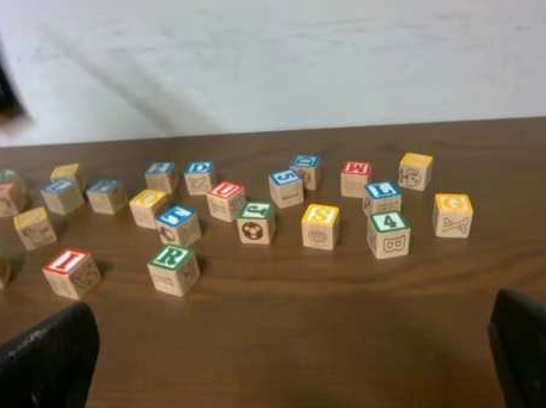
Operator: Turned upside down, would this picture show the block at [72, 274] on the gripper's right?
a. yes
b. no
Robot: a. yes
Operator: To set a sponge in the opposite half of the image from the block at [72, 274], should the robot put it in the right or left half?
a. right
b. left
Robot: a. right
